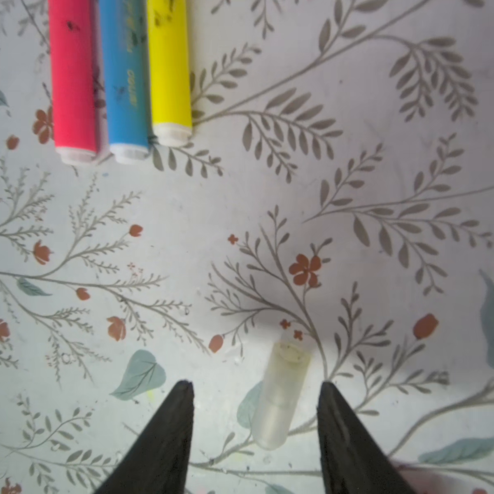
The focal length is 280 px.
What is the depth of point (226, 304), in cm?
12.1
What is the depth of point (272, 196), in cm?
11.3
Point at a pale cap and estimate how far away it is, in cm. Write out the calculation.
Location: (281, 398)
Endpoints: (262, 447), (296, 339)
Span in the image = sqrt((296 - 262)^2 + (447 - 339)^2) = 113 px
Actual span ≈ 4.9 cm
Depth = focal length * actual span / span in the image = 280 * 4.9 / 113 = 12.1 cm
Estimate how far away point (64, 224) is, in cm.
13.9
